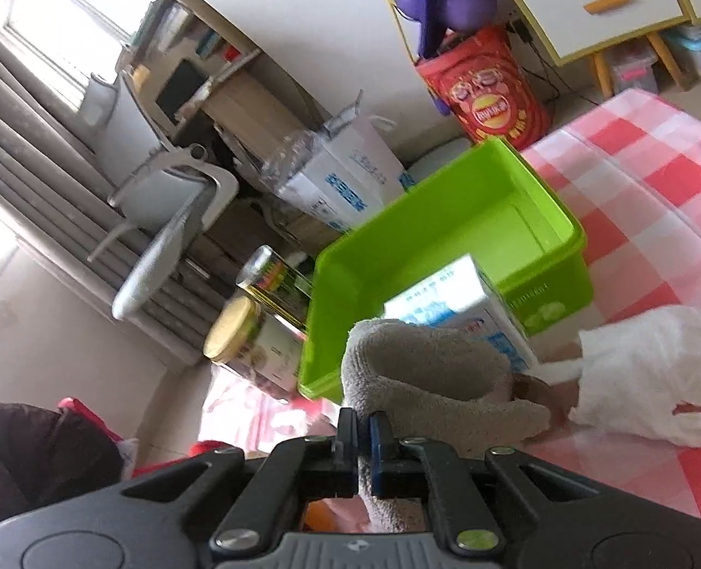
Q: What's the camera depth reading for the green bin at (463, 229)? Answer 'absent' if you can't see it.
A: Approx. 1.4 feet
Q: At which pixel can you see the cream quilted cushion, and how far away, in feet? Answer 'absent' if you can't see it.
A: absent
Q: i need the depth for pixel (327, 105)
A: Approx. 4.5 feet
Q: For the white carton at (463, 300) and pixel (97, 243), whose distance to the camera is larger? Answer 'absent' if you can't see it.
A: Pixel (97, 243)
